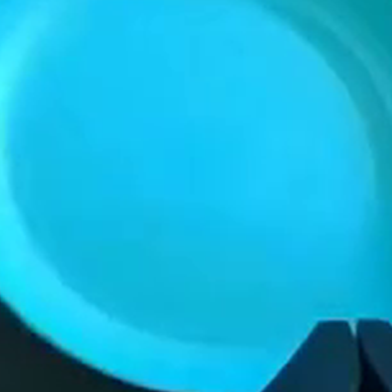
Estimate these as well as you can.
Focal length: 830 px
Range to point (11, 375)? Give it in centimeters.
Approximately 38.4 cm

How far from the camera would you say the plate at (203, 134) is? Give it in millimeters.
Approximately 427 mm

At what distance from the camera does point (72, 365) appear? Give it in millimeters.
Approximately 388 mm

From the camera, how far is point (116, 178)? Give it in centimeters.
Approximately 41.3 cm

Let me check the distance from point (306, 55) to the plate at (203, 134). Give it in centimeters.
Approximately 7.4 cm

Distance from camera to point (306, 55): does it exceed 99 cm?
No

